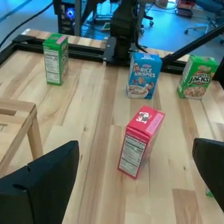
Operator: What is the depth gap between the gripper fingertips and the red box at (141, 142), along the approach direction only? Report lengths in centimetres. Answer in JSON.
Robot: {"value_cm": 19}
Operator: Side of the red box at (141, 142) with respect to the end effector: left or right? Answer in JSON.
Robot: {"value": "right"}
